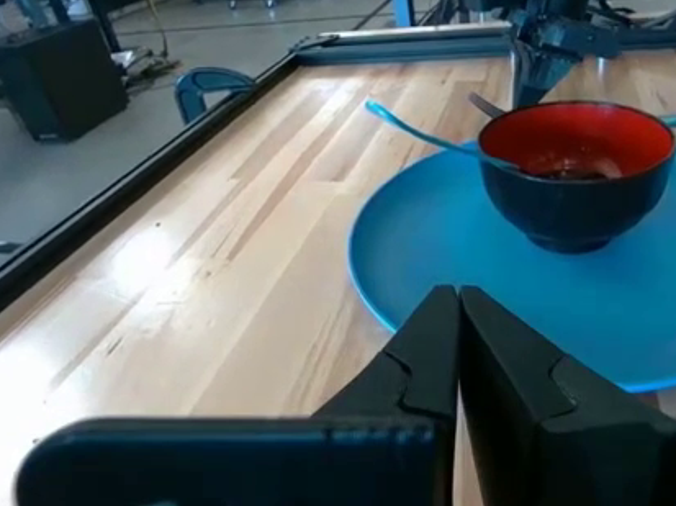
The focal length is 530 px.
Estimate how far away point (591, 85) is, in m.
0.566
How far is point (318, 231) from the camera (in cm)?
37.3
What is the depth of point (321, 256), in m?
0.348
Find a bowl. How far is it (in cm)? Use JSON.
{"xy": [593, 149], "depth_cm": 34.0}
